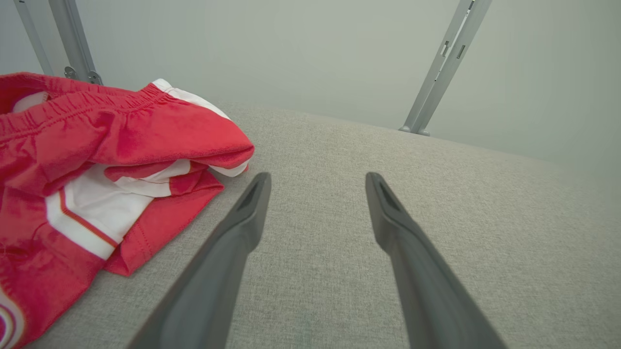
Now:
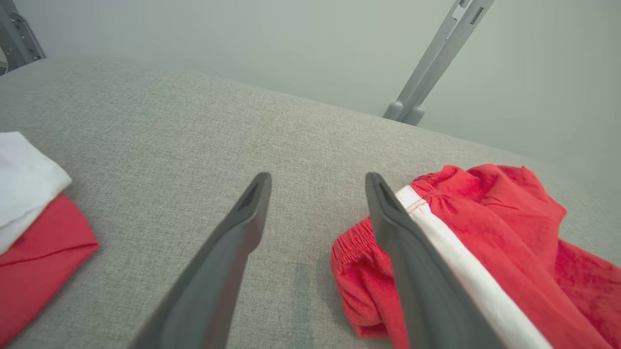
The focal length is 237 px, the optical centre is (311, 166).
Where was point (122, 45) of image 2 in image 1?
hidden
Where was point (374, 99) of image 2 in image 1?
[384, 125]
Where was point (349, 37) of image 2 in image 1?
[359, 76]
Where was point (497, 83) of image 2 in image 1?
[489, 103]
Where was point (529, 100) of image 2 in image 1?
[520, 115]
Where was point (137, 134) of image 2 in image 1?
hidden
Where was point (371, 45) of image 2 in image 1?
[378, 81]
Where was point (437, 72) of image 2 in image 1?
[435, 99]
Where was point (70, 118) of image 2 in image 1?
hidden
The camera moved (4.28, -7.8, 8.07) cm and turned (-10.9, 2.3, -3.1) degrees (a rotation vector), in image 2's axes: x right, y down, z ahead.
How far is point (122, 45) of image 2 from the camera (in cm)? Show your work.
Same point in image 1: hidden, so can't triangulate
Depth by eye ≈ 57.1 cm
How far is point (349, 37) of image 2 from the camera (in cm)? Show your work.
Same point in image 1: (359, 76)
Lens distortion: small
With the camera's turn undone = (359, 76) rotated by (10.9, -2.3, 3.1) degrees = (360, 24)
Disparity in y = 24 - 37 = -13 px
Pixels from centre = 24 - 166 = -142 px
Depth = (focal length · move down - pixels from centre · move ahead) / disparity = (237 · (-7.8) - (-142) · 8.07) / (-13) = (-1848.6 - (-1145.94)) / (-13) = -702.66 / (-13) = 54.1 cm
